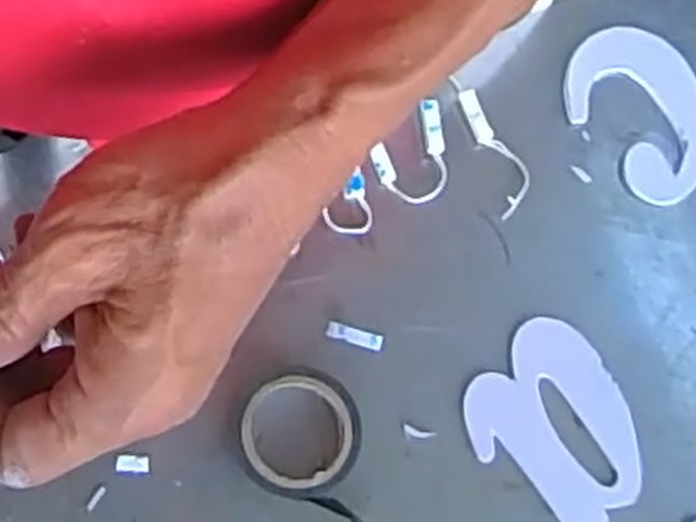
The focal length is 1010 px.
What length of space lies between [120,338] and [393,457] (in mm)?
237

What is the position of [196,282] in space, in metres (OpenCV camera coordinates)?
(-0.039, 0.005, 0.256)

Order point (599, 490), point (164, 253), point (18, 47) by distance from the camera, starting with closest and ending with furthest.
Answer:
1. point (164, 253)
2. point (18, 47)
3. point (599, 490)

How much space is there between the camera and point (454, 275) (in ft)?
1.588

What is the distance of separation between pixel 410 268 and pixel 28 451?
24.8 centimetres

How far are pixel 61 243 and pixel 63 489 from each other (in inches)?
8.98

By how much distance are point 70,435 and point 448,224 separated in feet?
0.863

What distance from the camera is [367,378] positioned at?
471 millimetres

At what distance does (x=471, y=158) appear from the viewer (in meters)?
0.496

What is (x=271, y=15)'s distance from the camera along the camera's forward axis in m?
0.287

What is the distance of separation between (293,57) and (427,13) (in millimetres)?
37

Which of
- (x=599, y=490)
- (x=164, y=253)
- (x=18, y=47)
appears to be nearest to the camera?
(x=164, y=253)

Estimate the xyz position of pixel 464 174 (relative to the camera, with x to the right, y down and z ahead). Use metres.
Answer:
(0.055, -0.042, 0.493)

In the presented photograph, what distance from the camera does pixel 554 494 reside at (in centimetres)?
47.0

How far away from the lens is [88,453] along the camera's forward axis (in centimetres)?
26.7

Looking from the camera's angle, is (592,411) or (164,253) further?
(592,411)

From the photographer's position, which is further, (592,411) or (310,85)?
(592,411)

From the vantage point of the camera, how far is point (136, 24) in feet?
0.914

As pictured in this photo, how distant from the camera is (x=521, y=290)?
486 mm

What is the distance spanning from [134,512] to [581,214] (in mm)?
252

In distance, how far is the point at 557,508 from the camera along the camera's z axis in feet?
1.543

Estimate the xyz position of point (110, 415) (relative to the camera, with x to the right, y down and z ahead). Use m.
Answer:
(-0.061, 0.040, 0.257)

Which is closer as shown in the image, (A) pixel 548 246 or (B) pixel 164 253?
(B) pixel 164 253
